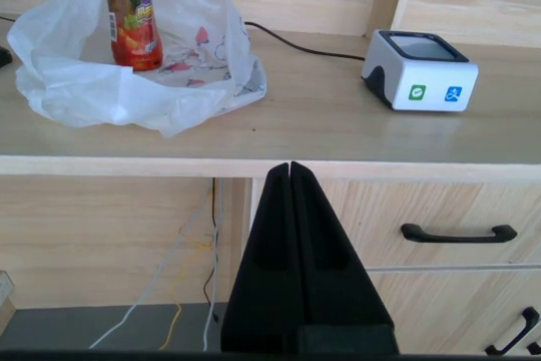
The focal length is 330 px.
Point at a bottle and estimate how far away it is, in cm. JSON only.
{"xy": [136, 41], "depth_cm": 40.2}
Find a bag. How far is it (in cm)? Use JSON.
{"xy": [202, 70], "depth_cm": 43.7}
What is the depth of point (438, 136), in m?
0.326
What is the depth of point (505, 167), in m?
0.294
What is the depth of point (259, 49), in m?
0.527
